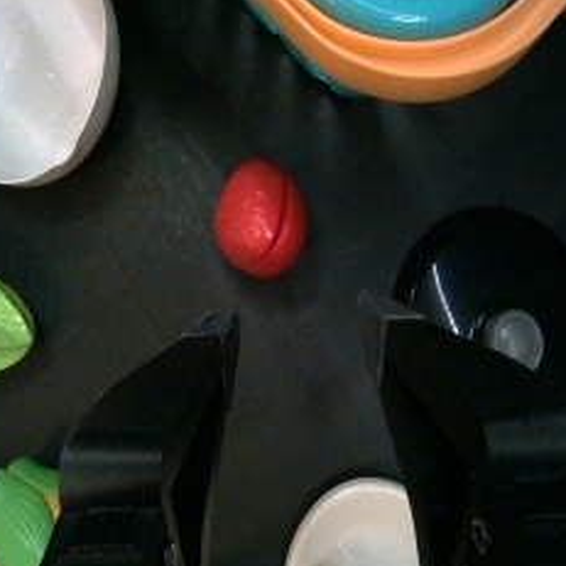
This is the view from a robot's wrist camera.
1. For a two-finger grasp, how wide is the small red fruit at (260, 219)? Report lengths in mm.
51 mm
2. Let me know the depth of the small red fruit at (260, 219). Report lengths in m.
0.200 m
